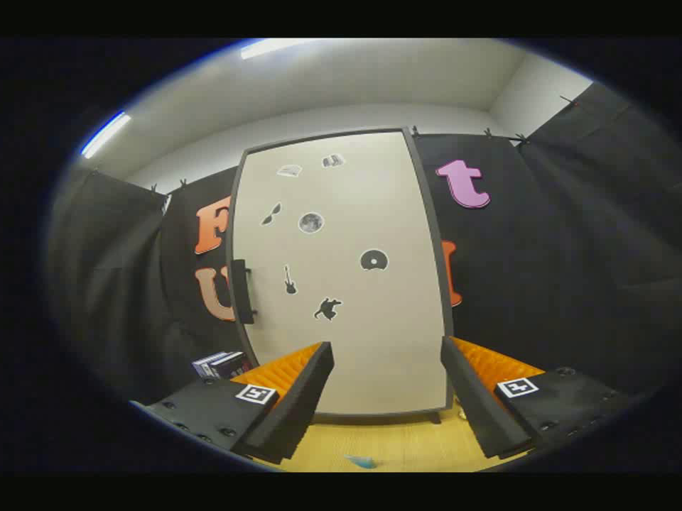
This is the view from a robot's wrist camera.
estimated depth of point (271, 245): 41.3 centimeters.
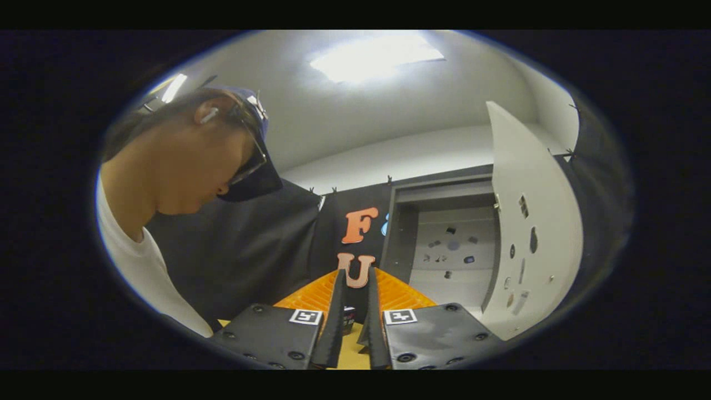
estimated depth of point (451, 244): 94.6 centimeters.
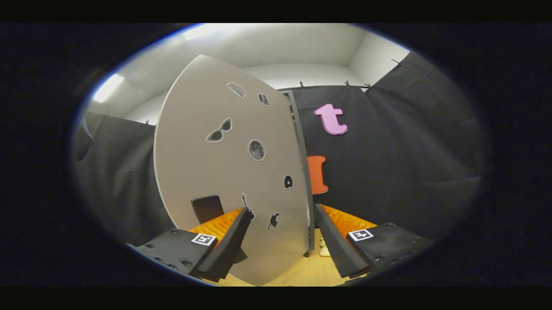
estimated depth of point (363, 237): 6.6 centimeters.
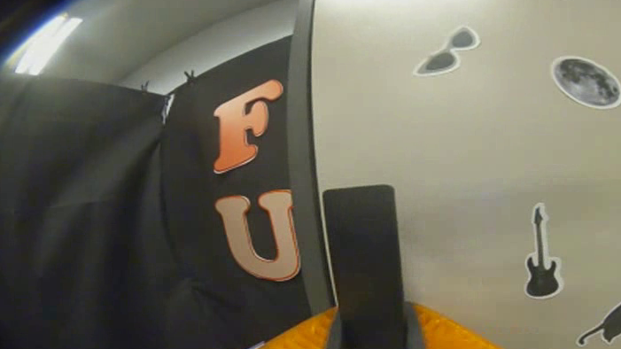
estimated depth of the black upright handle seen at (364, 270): 11.7 centimeters.
